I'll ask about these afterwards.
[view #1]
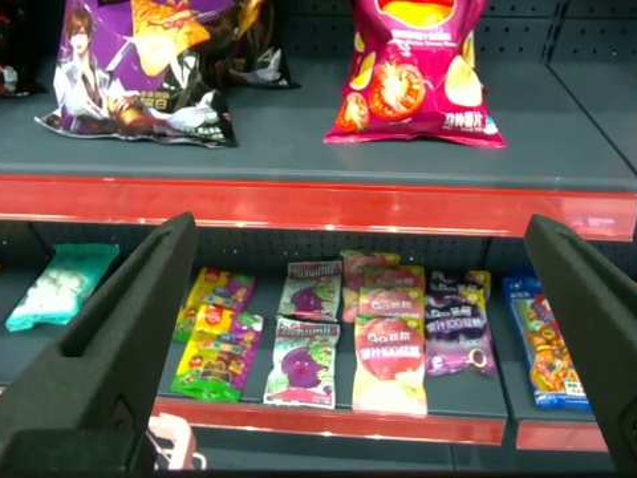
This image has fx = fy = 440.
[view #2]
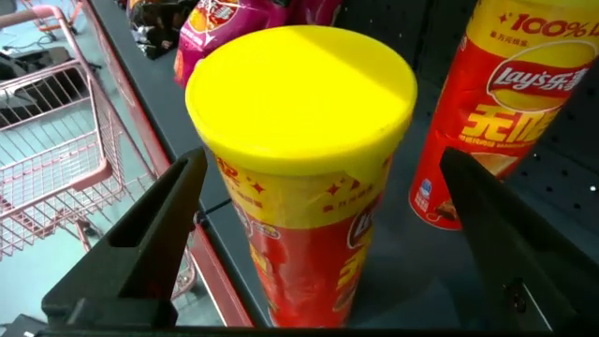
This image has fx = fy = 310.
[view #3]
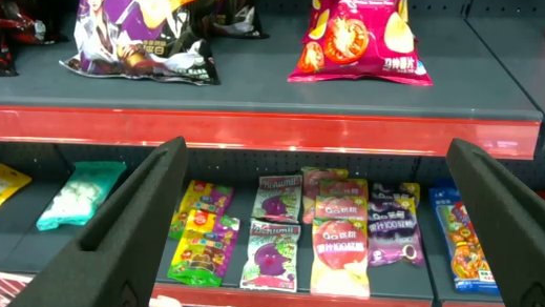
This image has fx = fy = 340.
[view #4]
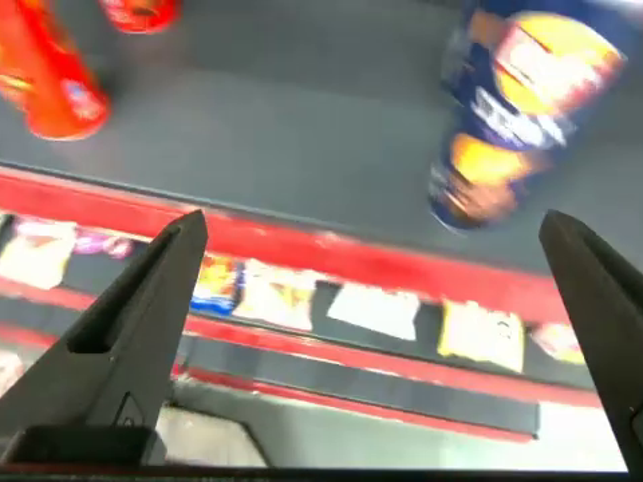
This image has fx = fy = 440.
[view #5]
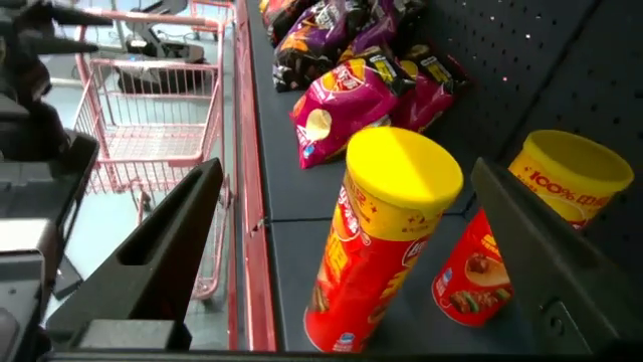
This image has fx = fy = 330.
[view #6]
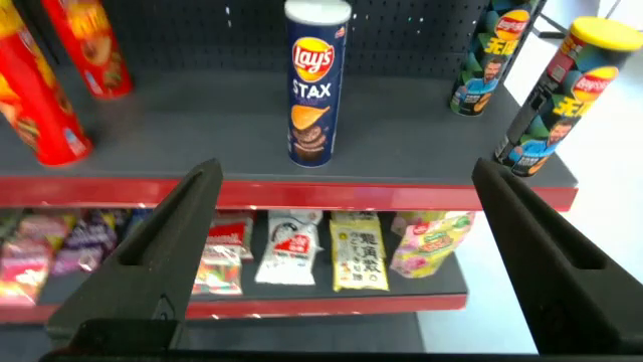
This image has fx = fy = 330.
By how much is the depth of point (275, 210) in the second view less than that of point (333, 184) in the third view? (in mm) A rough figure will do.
714 mm
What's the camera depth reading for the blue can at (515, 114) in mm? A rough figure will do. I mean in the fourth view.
204 mm
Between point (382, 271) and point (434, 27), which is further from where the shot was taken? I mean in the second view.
point (434, 27)
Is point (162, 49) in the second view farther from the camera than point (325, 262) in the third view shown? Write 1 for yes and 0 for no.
0
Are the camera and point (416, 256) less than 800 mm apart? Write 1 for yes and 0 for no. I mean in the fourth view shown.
1
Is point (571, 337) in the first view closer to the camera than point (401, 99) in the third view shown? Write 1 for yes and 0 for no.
1
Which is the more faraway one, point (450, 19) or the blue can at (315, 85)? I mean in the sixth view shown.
point (450, 19)
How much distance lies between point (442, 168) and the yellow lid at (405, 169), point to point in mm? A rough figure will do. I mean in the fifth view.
23 mm
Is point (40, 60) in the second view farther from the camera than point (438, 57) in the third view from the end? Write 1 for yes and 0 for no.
1
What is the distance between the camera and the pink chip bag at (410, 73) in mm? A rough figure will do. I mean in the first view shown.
384 mm
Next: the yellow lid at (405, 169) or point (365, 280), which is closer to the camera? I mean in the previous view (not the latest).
the yellow lid at (405, 169)
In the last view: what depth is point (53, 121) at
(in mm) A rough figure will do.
406 mm
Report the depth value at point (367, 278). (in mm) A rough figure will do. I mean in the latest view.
811 mm
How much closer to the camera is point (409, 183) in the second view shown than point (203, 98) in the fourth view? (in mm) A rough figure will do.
77 mm
